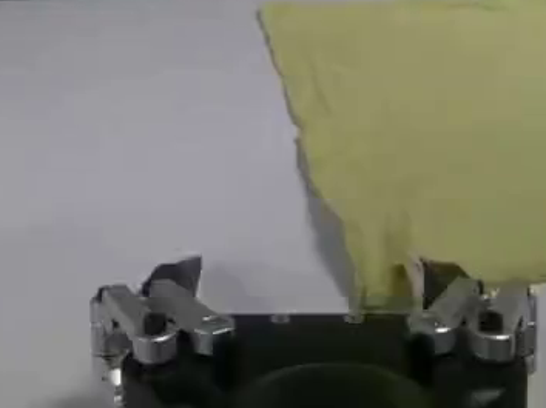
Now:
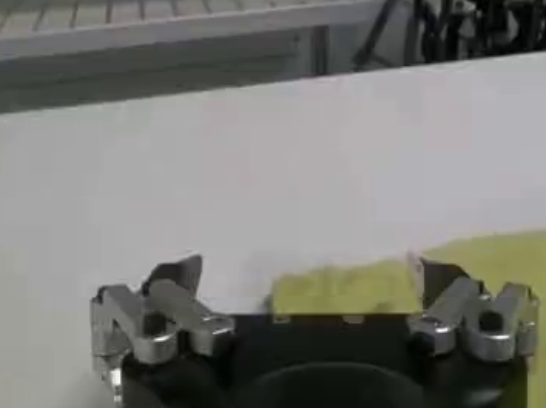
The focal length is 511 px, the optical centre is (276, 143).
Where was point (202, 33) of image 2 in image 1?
out of view
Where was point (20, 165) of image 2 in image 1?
[129, 16]
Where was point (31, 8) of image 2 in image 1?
out of view
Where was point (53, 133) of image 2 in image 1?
[147, 4]
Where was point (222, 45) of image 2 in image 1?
out of view
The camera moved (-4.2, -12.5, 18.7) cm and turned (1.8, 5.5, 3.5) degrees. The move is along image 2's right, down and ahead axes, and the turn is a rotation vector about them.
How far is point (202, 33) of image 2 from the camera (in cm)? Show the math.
In image 1: out of view, so can't triangulate
Depth ≈ 86.5 cm
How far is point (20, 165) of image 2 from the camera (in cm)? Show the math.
In image 1: (129, 16)
Lens distortion: small
Without the rotation = (129, 16) rotated by (-1.8, -5.5, -3.5) degrees = (68, 40)
Parallax in y = 40 - 165 = -125 px
Pixels from centre = 40 - 143 = -103 px
Depth = (focal length × move down - pixels from centre × move ahead) / parallax = (511 × (-12.5) - (-103) × 18.7) / (-125) = (-6387.5 - (-1926.1)) / (-125) = -4461.4 / (-125) = 35.7 cm
